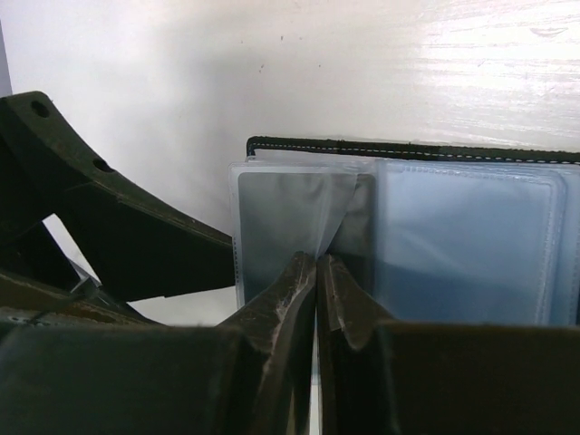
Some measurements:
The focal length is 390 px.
Estimate the camera's range to point column 572, row 341. (in mm) Number only.
31
Point column 540, row 67 closer than 200 millimetres to the lens? Yes or no?
Yes
Which object lies further away from the lens, point column 63, row 367 or point column 488, row 297?
point column 488, row 297
